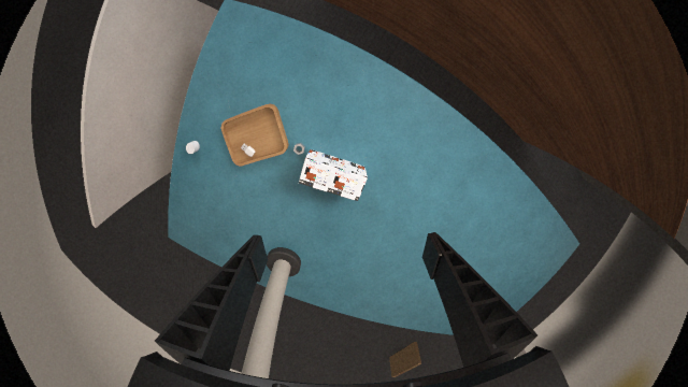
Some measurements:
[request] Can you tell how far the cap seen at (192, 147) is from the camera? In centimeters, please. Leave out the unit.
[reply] 40
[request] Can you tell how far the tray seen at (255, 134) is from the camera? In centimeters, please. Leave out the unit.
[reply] 41
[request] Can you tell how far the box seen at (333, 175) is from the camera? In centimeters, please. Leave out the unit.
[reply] 38
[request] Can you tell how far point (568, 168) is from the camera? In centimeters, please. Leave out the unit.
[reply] 118
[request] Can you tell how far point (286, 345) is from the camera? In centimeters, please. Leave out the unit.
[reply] 217
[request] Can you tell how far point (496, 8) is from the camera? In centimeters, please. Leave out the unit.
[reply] 30
